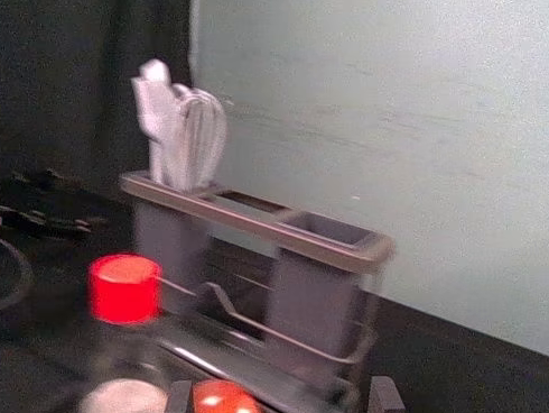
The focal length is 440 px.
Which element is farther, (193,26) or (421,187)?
(193,26)

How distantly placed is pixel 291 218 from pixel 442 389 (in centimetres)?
24.2

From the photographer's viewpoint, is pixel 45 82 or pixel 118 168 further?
pixel 118 168

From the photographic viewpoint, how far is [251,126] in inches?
38.54

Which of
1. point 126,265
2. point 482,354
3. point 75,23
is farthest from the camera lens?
point 75,23

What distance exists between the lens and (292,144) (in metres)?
0.940

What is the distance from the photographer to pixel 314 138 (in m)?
0.914

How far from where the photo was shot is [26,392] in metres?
0.338

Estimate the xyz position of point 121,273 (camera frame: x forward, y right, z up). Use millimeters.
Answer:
(197, -70, -31)

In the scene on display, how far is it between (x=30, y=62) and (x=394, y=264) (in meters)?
0.795

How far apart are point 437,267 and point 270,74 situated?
51.0cm

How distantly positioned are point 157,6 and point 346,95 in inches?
17.22

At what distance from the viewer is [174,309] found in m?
0.400

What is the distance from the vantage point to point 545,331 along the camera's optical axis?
0.782m

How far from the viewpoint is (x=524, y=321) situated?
79.5 cm

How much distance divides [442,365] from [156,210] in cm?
33.4

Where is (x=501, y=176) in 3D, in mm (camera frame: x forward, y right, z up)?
(765, 382, 49)

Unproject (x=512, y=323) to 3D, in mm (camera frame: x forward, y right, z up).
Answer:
(807, 431, -213)

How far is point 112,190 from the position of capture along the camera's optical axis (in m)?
1.013

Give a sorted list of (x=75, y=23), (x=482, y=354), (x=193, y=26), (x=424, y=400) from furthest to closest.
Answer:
(x=193, y=26) > (x=75, y=23) > (x=482, y=354) > (x=424, y=400)

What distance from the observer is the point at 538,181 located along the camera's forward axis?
73.9cm

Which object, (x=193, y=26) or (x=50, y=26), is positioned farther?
(x=193, y=26)

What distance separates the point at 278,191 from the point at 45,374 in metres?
0.679
